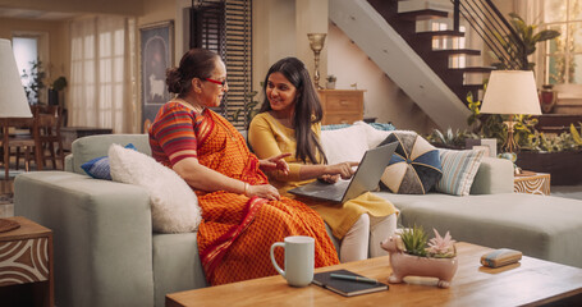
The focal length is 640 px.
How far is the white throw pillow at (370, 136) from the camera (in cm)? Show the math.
Edge pixels: (359, 121), (375, 147)
Actual span ≈ 17.3 cm
Span in the image = √((375 - 359)² + (147 - 121)²) = 31 px
Distance = focal length · actual span / span in the image = 640 · 17.3 / 31 = 357.2 cm
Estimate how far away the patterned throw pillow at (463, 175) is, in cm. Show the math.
Edge pixels: (439, 154), (485, 154)
Actual span ≈ 24.0 cm
Span in the image = 485 - 439 = 46 px
Distance = focal length · actual span / span in the image = 640 · 24.0 / 46 = 333.9 cm
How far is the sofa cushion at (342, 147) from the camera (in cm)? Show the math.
Edge pixels: (323, 149), (367, 141)
Actual span ≈ 23.8 cm
Span in the image = √((367 - 323)² + (149 - 141)²) = 45 px
Distance = focal length · actual span / span in the image = 640 · 23.8 / 45 = 338.5 cm
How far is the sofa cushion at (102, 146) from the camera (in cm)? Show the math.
Edge pixels: (65, 161), (148, 136)
Actual span ≈ 37.6 cm
Span in the image = √((148 - 65)² + (161 - 136)²) = 87 px
Distance = focal length · actual span / span in the image = 640 · 37.6 / 87 = 276.6 cm
